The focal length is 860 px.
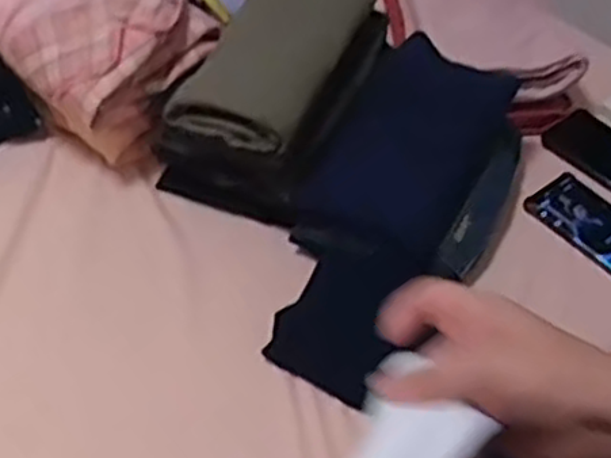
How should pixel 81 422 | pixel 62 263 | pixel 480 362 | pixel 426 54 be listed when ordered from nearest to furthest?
pixel 480 362, pixel 81 422, pixel 62 263, pixel 426 54

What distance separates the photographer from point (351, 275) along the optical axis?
83.3cm

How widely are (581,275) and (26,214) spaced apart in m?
0.587

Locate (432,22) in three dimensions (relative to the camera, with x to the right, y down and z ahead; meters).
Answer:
(0.161, -0.253, 1.101)

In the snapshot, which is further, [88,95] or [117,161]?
[117,161]

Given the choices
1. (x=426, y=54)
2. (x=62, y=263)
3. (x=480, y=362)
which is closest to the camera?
(x=480, y=362)

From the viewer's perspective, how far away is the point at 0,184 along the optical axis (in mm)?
983

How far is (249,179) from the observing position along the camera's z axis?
91.9cm

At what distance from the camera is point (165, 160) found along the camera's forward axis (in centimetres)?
99.1

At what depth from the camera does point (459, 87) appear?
92.3 centimetres

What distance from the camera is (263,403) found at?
77.2 cm

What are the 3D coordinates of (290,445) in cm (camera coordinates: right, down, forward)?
(-1.3, 18.9, 74.1)

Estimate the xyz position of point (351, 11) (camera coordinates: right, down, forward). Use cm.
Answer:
(5.3, -23.0, 96.7)

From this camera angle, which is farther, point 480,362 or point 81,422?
point 81,422

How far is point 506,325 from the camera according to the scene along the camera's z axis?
42.4 centimetres

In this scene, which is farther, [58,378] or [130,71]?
[130,71]

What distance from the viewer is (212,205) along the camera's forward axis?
38.67 inches

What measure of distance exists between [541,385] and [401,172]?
0.472m

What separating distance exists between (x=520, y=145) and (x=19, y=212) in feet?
1.797

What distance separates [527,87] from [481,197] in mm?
185

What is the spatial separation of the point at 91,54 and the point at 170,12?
0.091m

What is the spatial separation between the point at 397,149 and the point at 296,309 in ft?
0.623

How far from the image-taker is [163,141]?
92.7 cm
